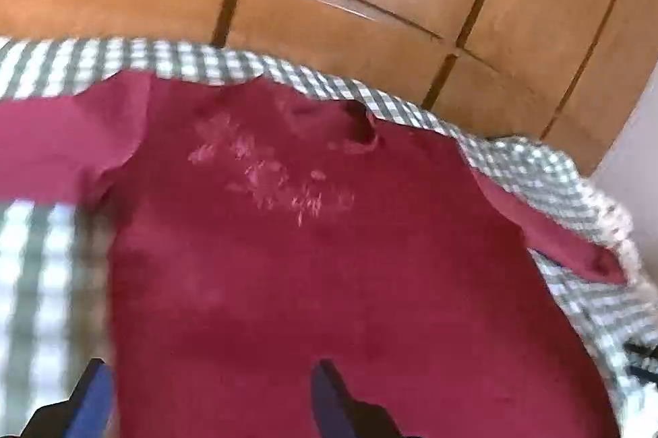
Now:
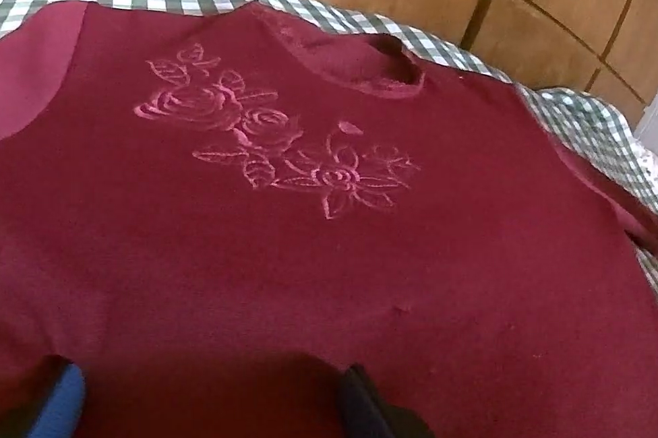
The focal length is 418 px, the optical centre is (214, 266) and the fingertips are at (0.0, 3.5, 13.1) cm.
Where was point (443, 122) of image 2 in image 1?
[392, 171]
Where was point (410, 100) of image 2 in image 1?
[367, 155]
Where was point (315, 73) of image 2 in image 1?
[299, 136]
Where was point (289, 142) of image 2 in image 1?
[280, 183]
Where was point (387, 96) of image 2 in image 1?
[349, 152]
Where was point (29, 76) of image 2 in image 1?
[111, 124]
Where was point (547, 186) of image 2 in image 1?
[474, 220]
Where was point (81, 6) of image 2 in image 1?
[146, 77]
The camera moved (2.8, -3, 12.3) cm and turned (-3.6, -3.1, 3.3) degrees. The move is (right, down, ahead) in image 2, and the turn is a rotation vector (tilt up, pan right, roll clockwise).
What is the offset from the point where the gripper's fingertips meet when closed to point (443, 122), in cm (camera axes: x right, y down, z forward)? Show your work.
In image 1: (392, 171)
Lens distortion: too large to triangulate
Estimated depth ≈ 21.7 cm
Right of the camera ≈ 14.1 cm
Down from the camera ≈ -8.8 cm
Offset = (right, down, depth) - fingertips = (14.1, -8.8, 21.7) - (0.0, 3.5, 13.1) = (14.1, -12.3, 8.6) cm
Is that point where the fingertips would close? no
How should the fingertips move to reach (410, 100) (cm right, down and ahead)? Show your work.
In image 1: (367, 155)
Lens distortion: too large to triangulate
Estimated depth ≈ 22.5 cm
Right of the camera ≈ 12.3 cm
Down from the camera ≈ -10.4 cm
Offset = (right, down, depth) - fingertips = (12.3, -10.4, 22.5) - (0.0, 3.5, 13.1) = (12.3, -13.9, 9.4) cm
Is that point where the fingertips would close? no
